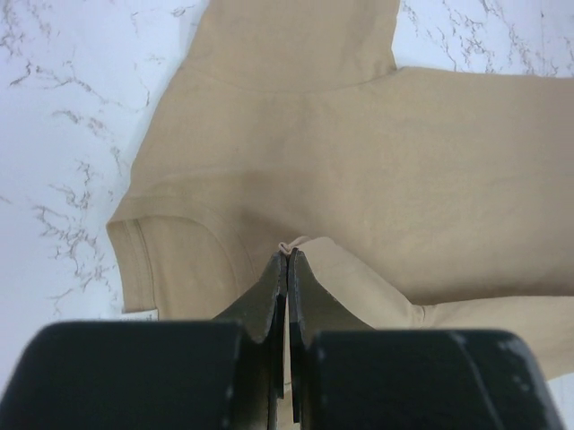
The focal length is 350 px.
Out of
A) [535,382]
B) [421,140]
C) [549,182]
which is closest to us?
[535,382]

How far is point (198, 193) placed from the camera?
30.7 cm

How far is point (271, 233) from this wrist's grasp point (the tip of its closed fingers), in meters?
0.169

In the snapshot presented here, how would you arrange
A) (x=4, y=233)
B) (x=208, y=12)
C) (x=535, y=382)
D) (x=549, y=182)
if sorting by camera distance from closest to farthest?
(x=535, y=382) → (x=4, y=233) → (x=208, y=12) → (x=549, y=182)

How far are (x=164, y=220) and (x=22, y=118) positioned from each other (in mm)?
140

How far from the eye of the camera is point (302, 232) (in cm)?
32.3

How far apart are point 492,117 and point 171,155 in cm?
33.7

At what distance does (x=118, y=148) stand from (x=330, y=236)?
0.201 metres

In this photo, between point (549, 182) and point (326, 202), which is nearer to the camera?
point (326, 202)

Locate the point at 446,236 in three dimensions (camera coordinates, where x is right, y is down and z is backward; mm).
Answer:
(156, 21, -354)

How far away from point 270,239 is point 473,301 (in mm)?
206

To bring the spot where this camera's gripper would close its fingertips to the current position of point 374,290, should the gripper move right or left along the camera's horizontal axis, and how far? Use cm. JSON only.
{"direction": "right", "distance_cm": 7.4}

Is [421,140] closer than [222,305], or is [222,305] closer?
[222,305]

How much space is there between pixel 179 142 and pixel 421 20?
0.940 feet

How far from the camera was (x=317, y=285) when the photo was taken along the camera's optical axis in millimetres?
107

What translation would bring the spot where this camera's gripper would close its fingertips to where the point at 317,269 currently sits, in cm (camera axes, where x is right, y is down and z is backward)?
(2.4, 2.7, -15.3)

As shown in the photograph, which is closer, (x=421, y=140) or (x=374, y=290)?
(x=374, y=290)

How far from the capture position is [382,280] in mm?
318

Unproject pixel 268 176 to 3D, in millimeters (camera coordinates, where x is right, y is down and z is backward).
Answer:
(-22, -36, -321)

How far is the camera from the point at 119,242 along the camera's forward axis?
289 mm

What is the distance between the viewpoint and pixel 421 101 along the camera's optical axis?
1.190 feet

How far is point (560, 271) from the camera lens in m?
0.380

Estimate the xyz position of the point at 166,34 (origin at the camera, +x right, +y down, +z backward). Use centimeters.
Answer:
(-11.3, -16.4, -31.4)

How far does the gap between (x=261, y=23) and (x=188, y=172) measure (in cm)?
16.0

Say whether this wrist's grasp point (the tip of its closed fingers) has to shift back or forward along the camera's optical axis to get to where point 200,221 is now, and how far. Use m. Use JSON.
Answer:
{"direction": "forward", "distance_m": 0.155}

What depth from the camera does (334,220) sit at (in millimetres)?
331

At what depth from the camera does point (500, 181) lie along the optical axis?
374mm
